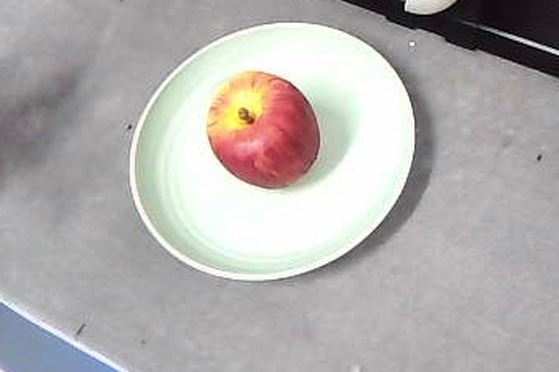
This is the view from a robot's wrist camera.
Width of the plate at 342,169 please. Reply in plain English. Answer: About 0.197 m across.
